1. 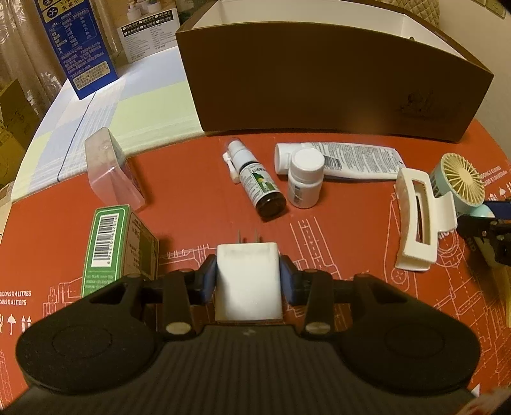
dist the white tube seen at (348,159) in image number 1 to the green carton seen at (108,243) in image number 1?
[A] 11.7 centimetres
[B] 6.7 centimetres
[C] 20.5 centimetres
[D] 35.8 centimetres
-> C
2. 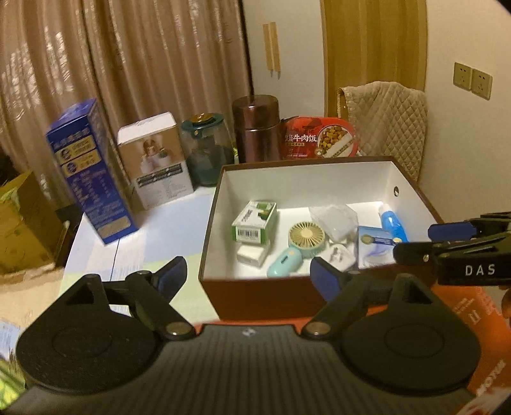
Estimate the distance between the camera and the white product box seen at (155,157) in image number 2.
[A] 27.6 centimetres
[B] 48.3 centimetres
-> B
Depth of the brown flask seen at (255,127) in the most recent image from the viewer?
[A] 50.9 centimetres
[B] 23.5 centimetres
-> A
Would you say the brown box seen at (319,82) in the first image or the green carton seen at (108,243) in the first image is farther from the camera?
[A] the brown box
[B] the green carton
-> A
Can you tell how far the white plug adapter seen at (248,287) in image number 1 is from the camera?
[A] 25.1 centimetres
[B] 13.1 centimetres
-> B
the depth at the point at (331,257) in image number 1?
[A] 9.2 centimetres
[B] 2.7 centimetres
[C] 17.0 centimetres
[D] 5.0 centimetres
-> C
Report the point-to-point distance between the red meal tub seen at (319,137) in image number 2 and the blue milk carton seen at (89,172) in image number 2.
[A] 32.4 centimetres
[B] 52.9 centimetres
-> B
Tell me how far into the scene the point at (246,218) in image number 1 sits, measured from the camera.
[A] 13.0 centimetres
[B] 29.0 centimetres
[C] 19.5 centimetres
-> C
